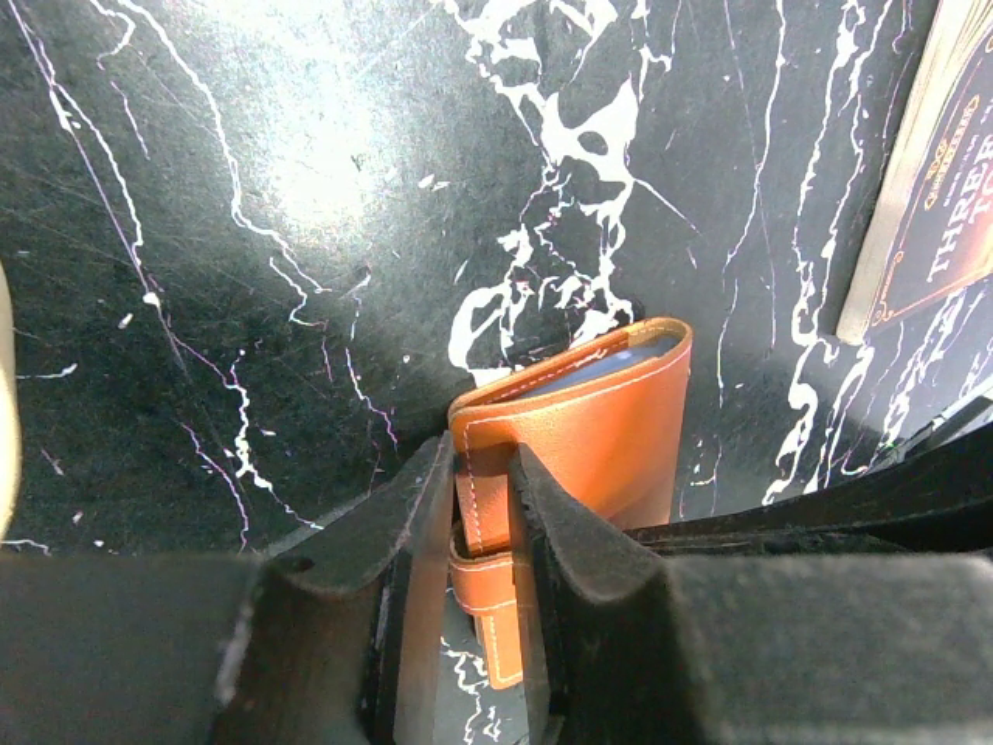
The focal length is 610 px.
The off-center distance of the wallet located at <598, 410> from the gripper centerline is 3 cm right.
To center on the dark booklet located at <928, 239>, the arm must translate right.
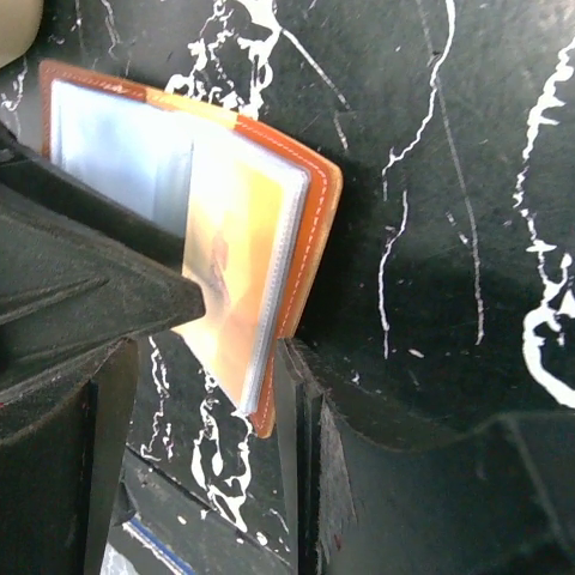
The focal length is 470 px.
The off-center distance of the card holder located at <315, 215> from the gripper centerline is 3 cm right.
